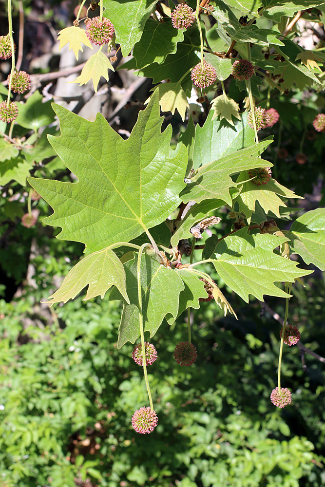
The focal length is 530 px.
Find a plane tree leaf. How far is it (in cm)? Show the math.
Pixel: (113, 178)
Edge pixels: (47, 223), (170, 137)
Size in pixels = √((170 − 47)² + (223 − 137)²) = 150 px
Physical size ≈ 11.4 cm
Depth = focal length × physical size ÷ size in pixels = 530 × 11.4 ÷ 150 = 40.3 cm
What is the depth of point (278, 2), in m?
0.44
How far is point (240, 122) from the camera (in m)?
0.47
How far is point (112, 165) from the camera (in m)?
0.40
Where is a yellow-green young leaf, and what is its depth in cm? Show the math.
Pixel: (93, 276)
Edge pixels: (49, 297), (122, 265)
Size in pixels = √((122 − 49)² + (297 − 265)²) = 80 px
Physical size ≈ 5.5 cm
Depth = focal length × physical size ÷ size in pixels = 530 × 5.5 ÷ 80 = 36.4 cm
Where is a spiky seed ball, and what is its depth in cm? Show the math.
Pixel: (99, 30)
Edge pixels: (86, 22), (111, 38)
Size in pixels = √((111 − 86)² + (38 − 22)²) = 30 px
Physical size ≈ 2.4 cm
Depth = focal length × physical size ÷ size in pixels = 530 × 2.4 ÷ 30 = 42.4 cm
